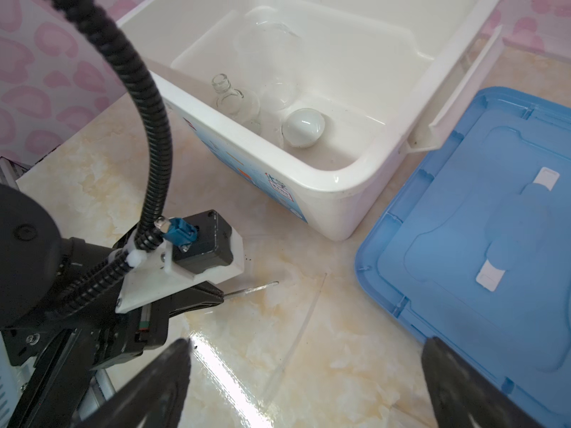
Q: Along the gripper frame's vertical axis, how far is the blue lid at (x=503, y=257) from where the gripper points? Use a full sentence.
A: For the arm to point straight at the blue lid at (x=503, y=257), its up/down shift in the gripper's own frame is 6.6 centimeters down.
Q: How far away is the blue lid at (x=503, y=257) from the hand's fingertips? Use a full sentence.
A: The gap between the jaw tips and the blue lid at (x=503, y=257) is about 26.8 centimeters.
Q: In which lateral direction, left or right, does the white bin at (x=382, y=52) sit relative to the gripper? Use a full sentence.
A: The white bin at (x=382, y=52) lies to the gripper's right.
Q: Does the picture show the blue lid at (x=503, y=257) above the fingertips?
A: Yes.
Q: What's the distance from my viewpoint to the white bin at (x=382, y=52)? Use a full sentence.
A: The z-distance from the camera to the white bin at (x=382, y=52) is 28.6 centimeters.
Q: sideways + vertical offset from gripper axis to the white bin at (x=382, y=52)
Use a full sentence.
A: The sideways and vertical offset from the gripper's axis to the white bin at (x=382, y=52) is 9.6 centimeters to the right and 12.1 centimeters up.
